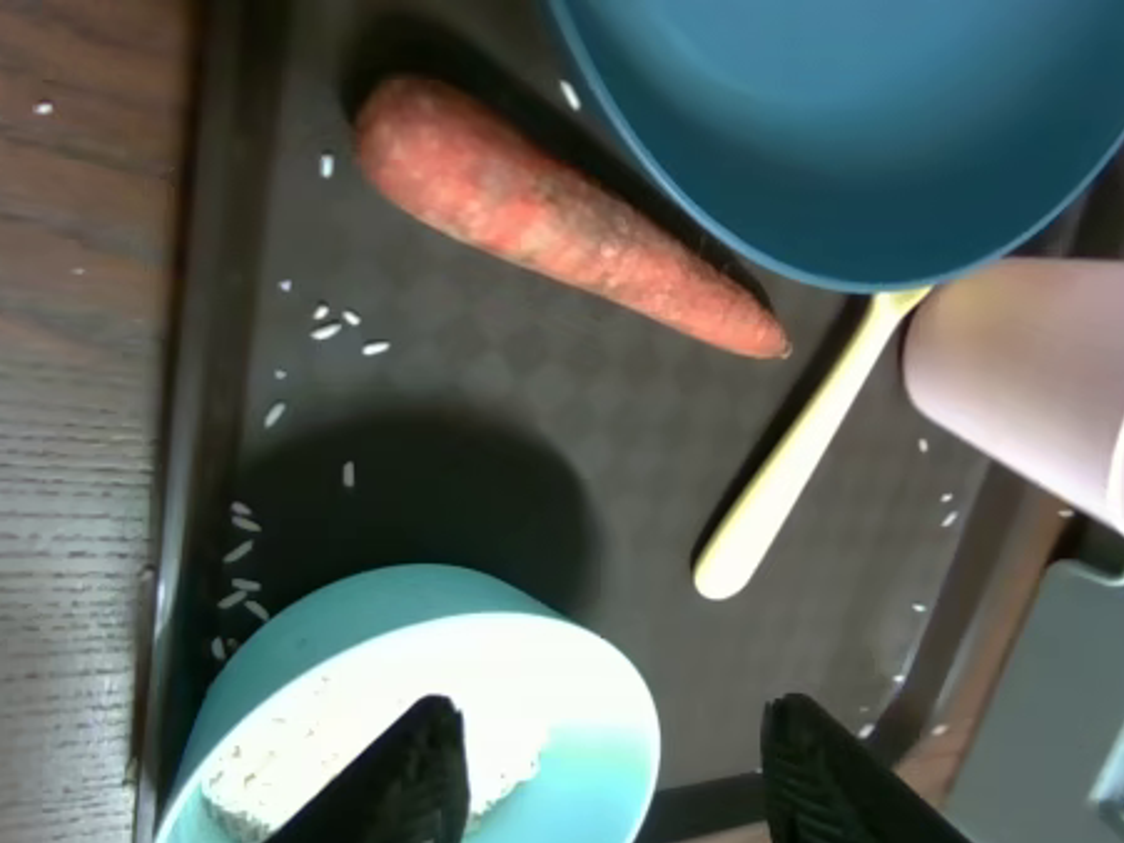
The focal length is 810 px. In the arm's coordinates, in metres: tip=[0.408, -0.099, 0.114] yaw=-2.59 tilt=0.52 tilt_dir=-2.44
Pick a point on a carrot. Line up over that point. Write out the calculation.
Carrot: at (447, 160)
Spot straight below the gripper: (356, 426)
Error right in the image ≈ 0.018 m
Error up in the image ≈ 0.060 m
Image right, in the arm's axes = (cos(yaw), sin(yaw)) = (cos(-2.59), sin(-2.59)) = (-0.852, -0.524)
Image up, in the arm's axes = (-sin(yaw), cos(yaw)) = (0.524, -0.852)
Move = error right × image right + error up × image up = 0.018 × (-0.852, -0.524) + 0.060 × (0.524, -0.852) = (0.016, -0.061) m
Goal = tip + move = (0.408, -0.099) + (0.016, -0.061) = (0.424, -0.160) m
Length of the move = √(0.016² + (-0.061)²) = 0.063 m
Lined up before moving (within 0.02 m)? 0.063 ≥ 0.02, so no
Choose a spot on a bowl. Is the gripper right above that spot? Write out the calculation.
Bowl: at (427, 619)
Spot straight below the gripper: (356, 426)
Error right in the image ≈ 0.001 m
Error up in the image ≈ -0.029 m
Image right, in the arm's axes = (cos(yaw), sin(yaw)) = (cos(-2.59), sin(-2.59)) = (-0.852, -0.524)
Image up, in the arm's axes = (-sin(yaw), cos(yaw)) = (0.524, -0.852)
Move = error right × image right + error up × image up = 0.001 × (-0.852, -0.524) + (-0.029) × (0.524, -0.852) = (-0.016, 0.024) m
Goal = tip + move = (0.408, -0.099) + (-0.016, 0.024) = (0.392, -0.075) m
Length of the move = √((-0.016)² + 0.024²) = 0.029 m
Lined up (within 0.02 m)? 0.029 ≥ 0.02, so no
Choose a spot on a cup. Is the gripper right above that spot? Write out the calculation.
Cup: at (1102, 370)
Spot straight below the gripper: (356, 426)
Error right in the image ≈ 0.171 m
Error up in the image ≈ 0.010 m
Image right, in the arm's axes = (cos(yaw), sin(yaw)) = (cos(-2.59), sin(-2.59)) = (-0.852, -0.524)
Image up, in the arm's axes = (-sin(yaw), cos(yaw)) = (0.524, -0.852)
Move = error right × image right + error up × image up = 0.171 × (-0.852, -0.524) + 0.010 × (0.524, -0.852) = (-0.140, -0.098) m
Goal = tip + move = (0.408, -0.099) + (-0.140, -0.098) = (0.268, -0.197) m
Length of the move = √((-0.140)² + (-0.098)²) = 0.171 m
Lined up (within 0.02 m)? 0.171 ≥ 0.02, so no
